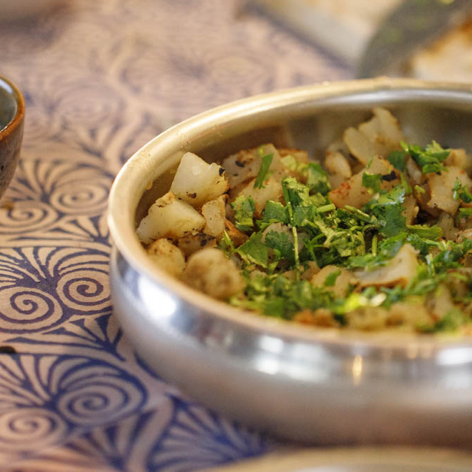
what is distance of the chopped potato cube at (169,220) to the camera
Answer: 359 millimetres.
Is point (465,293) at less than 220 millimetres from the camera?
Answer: No.
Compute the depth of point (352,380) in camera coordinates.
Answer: 297 millimetres.
